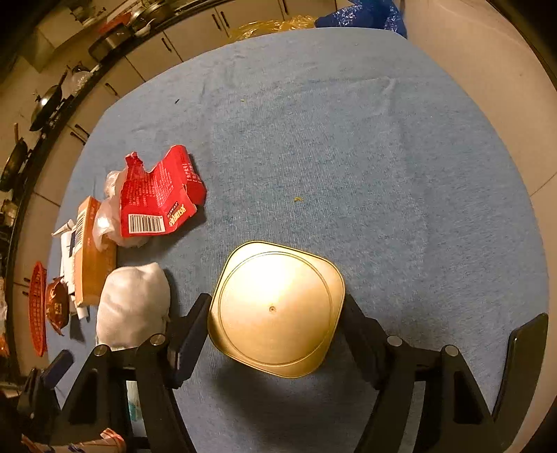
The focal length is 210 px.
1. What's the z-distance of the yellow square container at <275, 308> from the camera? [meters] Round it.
It's about 0.10 m away.
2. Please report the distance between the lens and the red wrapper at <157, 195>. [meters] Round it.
It's roughly 0.17 m from the lens.
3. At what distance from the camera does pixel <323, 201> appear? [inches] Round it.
6 in or so.
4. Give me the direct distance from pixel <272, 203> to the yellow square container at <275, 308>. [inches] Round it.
It comes to 3 in.
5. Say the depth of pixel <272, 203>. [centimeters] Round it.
16 cm from the camera.
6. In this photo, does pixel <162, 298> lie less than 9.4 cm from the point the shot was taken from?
no
